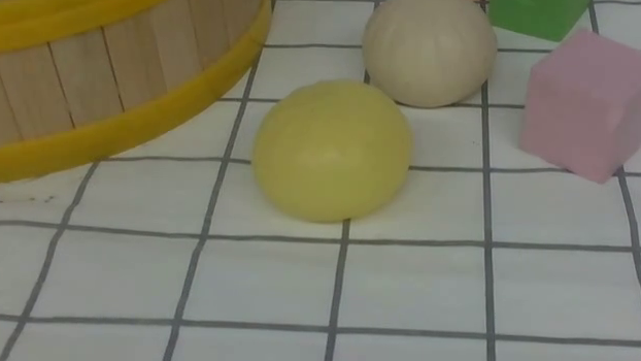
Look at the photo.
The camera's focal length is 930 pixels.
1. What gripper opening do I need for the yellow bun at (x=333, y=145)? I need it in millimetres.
Roughly 56 mm.
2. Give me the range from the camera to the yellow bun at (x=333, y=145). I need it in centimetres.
Roughly 31.9 cm.
